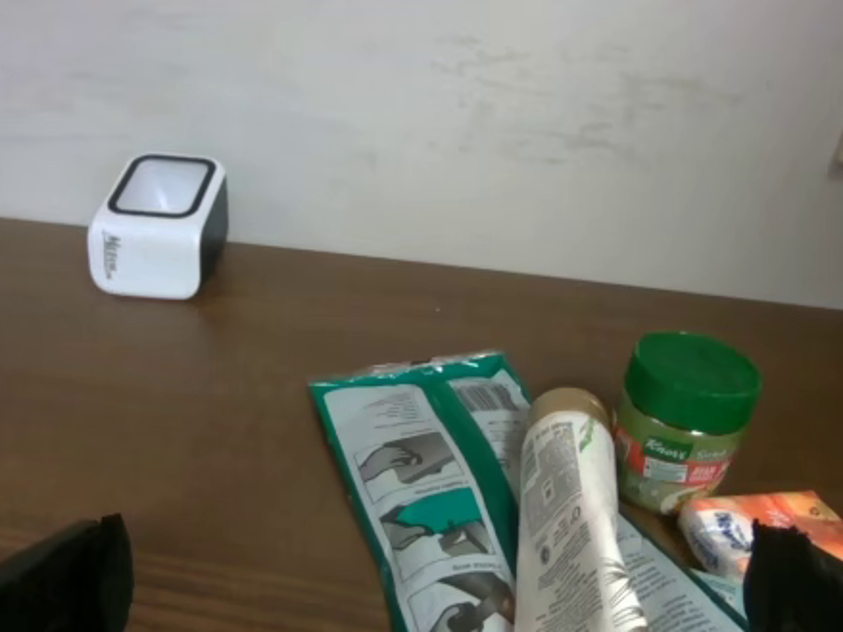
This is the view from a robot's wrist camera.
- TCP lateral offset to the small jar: Right 13.0cm.
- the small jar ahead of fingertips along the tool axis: 19.4cm.
